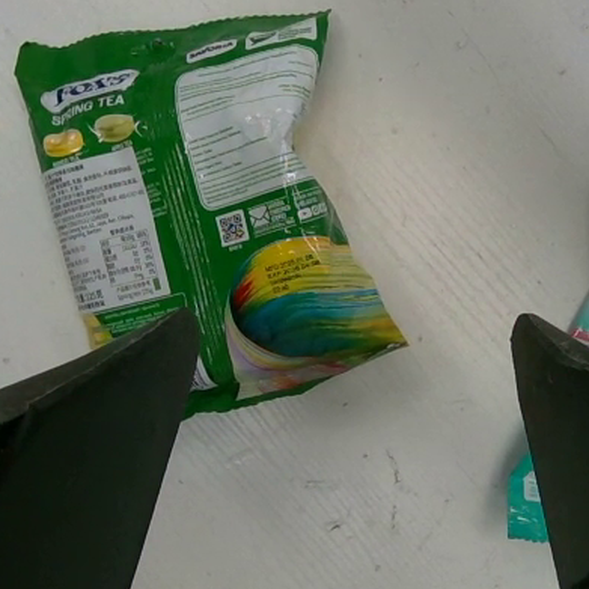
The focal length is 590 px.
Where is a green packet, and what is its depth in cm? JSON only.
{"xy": [186, 201], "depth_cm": 22.4}
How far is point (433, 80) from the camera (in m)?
0.26
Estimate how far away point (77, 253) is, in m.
0.23
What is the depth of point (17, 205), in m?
0.26
